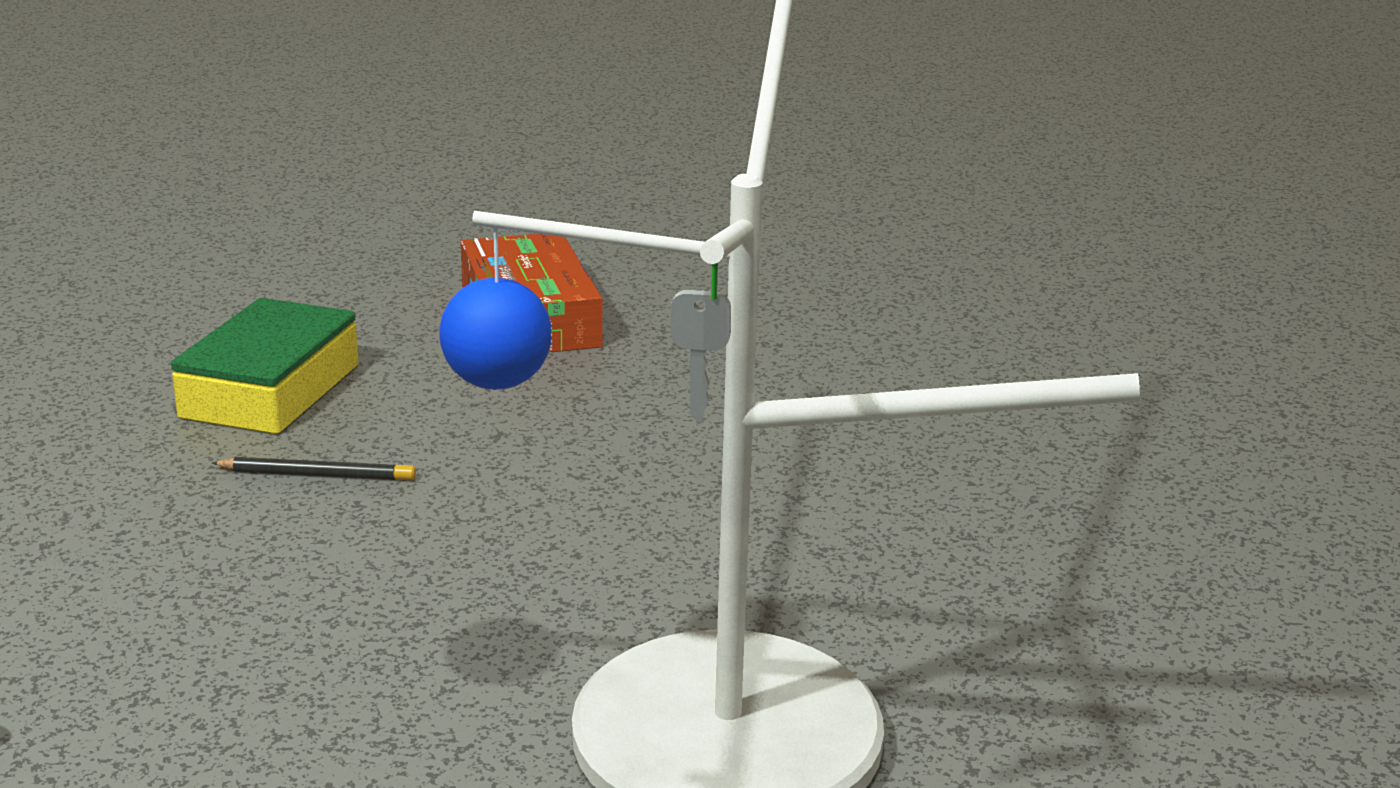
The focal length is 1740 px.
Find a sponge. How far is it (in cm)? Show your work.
Location: (265, 365)
Opposite edges: (182, 353), (343, 376)
Apparent size = sqrt((343 - 182)^2 + (376 - 353)^2) = 163 px
Real size: about 9.4 cm
Distance from the camera = focal length * real size / apparent size = 1740 * 9.4 / 163 = 100.3 cm
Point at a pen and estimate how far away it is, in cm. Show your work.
Location: (319, 468)
Opposite edges: (212, 463), (415, 473)
Apparent size = sqrt((415 - 212)^2 + (473 - 463)^2) = 203 px
Real size: about 11.0 cm
Distance from the camera = focal length * real size / apparent size = 1740 * 11.0 / 203 = 94.3 cm
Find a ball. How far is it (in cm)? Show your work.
Location: (495, 333)
Opposite edges: (439, 334), (551, 334)
Apparent size = 551 - 439 = 112 px
Real size: about 4.2 cm
Distance from the camera = focal length * real size / apparent size = 1740 * 4.2 / 112 = 65.2 cm
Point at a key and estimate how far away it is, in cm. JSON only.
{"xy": [699, 337], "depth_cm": 56.1}
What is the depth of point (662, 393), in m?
1.03
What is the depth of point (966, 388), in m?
0.65
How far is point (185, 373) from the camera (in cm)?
97.5
